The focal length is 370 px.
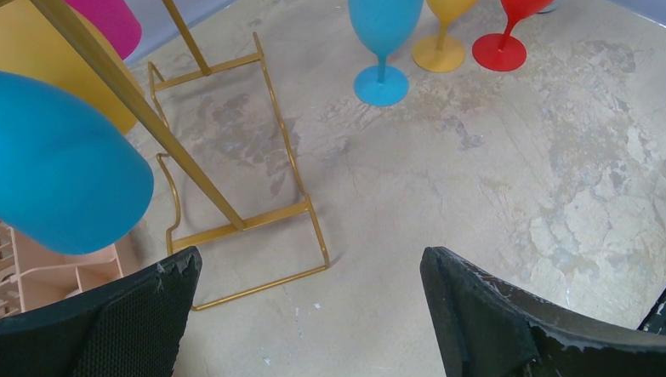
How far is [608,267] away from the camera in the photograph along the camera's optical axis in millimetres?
371

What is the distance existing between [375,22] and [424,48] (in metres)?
0.180

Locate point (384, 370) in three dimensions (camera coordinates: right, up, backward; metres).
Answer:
(0.049, -0.173, -0.343)

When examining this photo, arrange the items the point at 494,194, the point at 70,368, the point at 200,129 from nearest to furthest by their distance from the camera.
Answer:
the point at 70,368, the point at 494,194, the point at 200,129

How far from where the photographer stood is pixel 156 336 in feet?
0.365

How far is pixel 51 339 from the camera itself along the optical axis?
0.228ft

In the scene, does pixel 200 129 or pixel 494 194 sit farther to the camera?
pixel 200 129

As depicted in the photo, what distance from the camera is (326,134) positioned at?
1.560 ft

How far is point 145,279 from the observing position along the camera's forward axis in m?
0.106

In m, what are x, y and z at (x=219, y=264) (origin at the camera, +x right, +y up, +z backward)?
(-0.126, -0.084, -0.405)

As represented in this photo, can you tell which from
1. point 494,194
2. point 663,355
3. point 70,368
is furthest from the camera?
point 494,194

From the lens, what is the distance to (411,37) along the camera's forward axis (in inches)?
21.47

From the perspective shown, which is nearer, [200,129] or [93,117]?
[93,117]

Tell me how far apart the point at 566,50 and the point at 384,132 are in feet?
0.970

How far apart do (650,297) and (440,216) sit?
216 millimetres

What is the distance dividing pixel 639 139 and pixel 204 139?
1.791 feet

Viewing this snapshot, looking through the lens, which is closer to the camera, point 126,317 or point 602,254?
point 126,317

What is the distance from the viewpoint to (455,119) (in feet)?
1.547

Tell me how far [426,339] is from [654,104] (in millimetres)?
422

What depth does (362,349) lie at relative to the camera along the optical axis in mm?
353

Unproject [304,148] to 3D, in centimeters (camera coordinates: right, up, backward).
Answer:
(-3.6, 5.1, -46.7)

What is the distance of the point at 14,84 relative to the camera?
174 mm

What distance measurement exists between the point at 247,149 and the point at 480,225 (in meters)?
0.298
